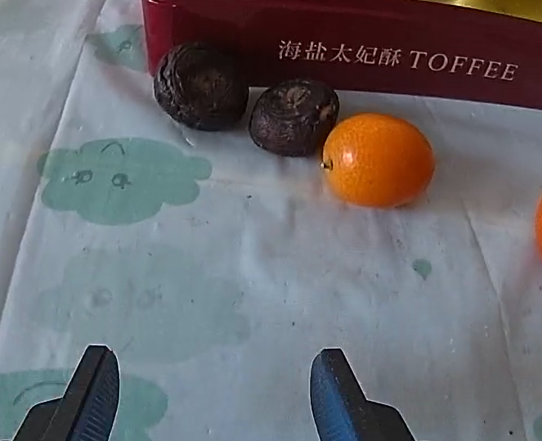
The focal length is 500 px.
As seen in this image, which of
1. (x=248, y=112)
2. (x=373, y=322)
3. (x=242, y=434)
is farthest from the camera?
(x=248, y=112)

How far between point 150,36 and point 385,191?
0.121m

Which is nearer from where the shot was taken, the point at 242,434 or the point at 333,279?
the point at 242,434

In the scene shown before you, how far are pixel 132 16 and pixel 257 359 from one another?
205 millimetres

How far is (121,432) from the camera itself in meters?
0.129

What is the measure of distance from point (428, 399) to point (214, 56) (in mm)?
151

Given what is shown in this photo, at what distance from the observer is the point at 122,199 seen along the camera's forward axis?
0.179 meters

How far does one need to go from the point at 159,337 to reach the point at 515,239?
141 mm

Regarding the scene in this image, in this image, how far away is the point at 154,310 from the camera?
0.503 ft

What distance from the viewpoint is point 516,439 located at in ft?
0.448

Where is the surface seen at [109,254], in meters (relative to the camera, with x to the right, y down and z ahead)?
(-0.054, 0.011, 0.164)

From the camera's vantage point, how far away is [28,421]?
81 millimetres

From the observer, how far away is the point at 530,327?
0.534ft

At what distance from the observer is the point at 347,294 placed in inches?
6.46

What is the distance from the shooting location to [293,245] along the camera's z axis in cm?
17.4

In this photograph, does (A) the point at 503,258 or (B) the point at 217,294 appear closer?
(B) the point at 217,294

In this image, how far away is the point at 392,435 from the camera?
82 mm

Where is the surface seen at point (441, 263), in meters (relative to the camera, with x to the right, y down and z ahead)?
(0.062, 0.015, 0.175)

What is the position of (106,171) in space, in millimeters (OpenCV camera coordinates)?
(-63, -19, 187)

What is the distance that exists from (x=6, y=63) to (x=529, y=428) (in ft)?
0.921

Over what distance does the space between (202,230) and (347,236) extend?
51 millimetres

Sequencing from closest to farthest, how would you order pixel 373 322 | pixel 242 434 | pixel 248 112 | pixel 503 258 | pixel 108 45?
pixel 242 434
pixel 373 322
pixel 503 258
pixel 248 112
pixel 108 45

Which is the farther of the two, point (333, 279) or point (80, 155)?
point (80, 155)
